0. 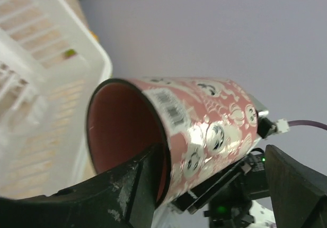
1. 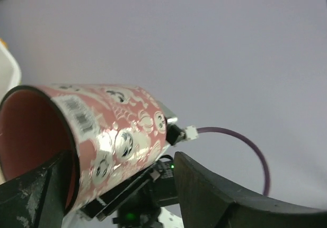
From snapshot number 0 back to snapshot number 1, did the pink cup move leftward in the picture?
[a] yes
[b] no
a
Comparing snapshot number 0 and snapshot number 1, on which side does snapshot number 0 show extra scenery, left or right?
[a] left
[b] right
a
